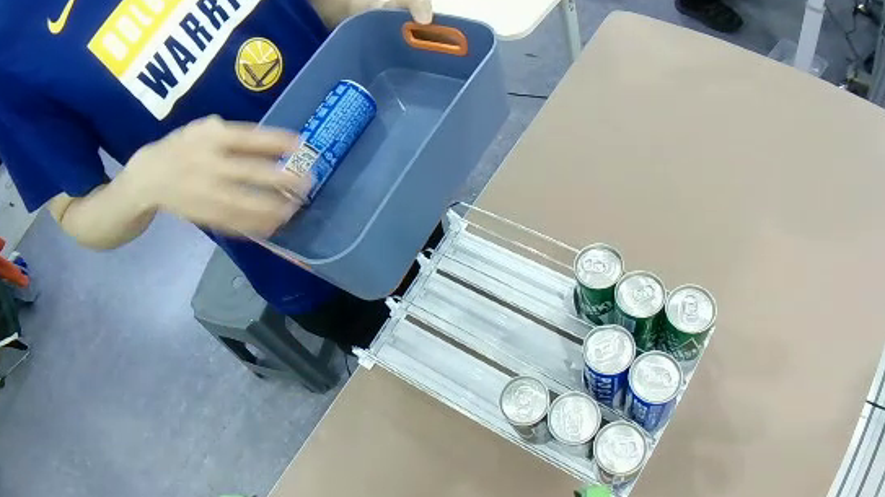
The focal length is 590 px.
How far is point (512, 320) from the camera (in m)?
0.734
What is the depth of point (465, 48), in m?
0.550
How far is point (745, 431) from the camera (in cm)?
59.8
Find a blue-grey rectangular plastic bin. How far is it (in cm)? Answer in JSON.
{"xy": [432, 79], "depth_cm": 61.2}
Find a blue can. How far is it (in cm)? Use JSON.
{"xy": [344, 111], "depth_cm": 57.7}
